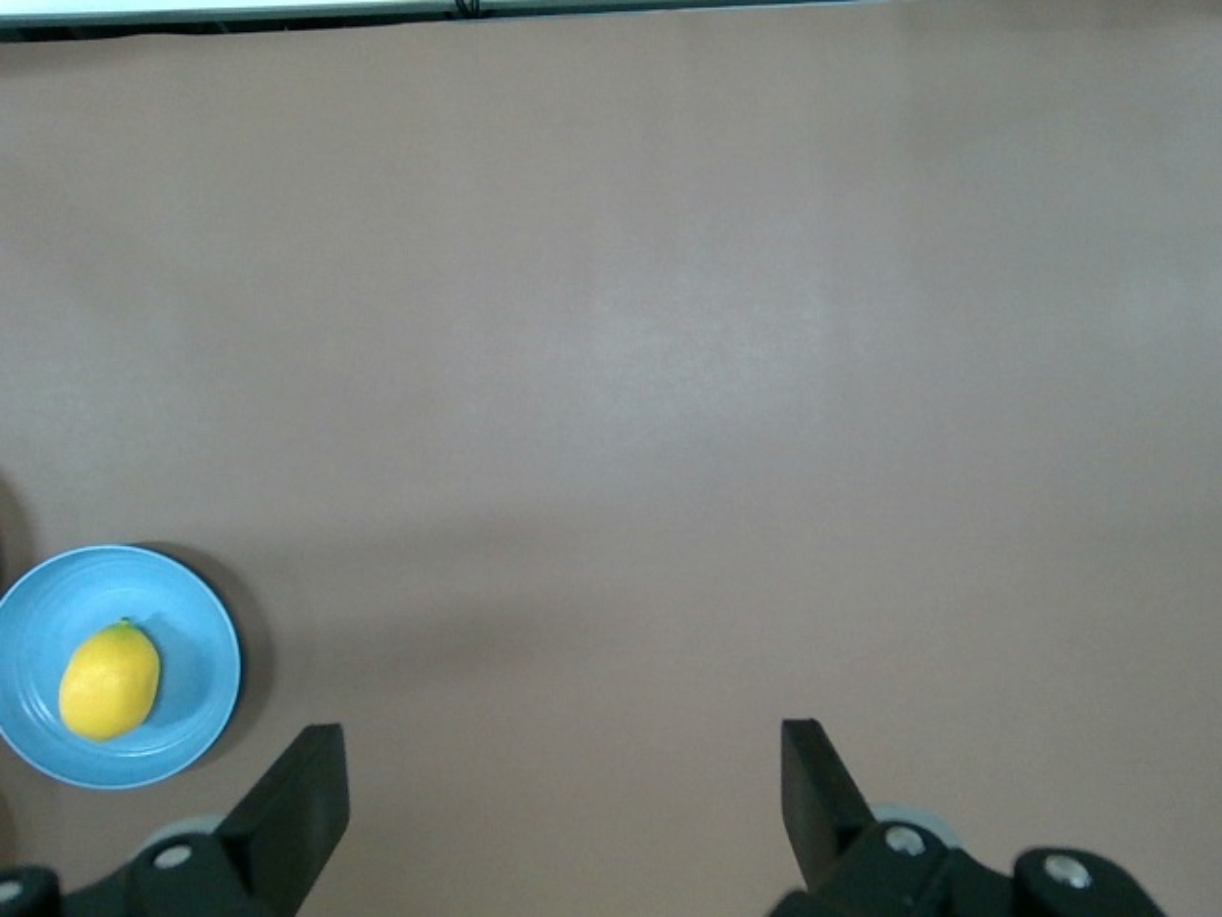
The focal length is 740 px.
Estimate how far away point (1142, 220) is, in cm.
63.8
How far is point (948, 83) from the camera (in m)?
0.62
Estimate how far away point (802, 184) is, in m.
0.62
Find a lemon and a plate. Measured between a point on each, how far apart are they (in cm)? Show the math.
Lemon: at (107, 681), depth: about 55.9 cm
Plate: at (197, 633), depth: about 61.3 cm
Gap across the image: about 4.5 cm
Depth gap = 61.3 - 55.9 = 5.4 cm
Distance = sqrt(gap across the image^2 + depth gap^2) = sqrt(4.5^2 + 5.4^2) = 7.0 cm
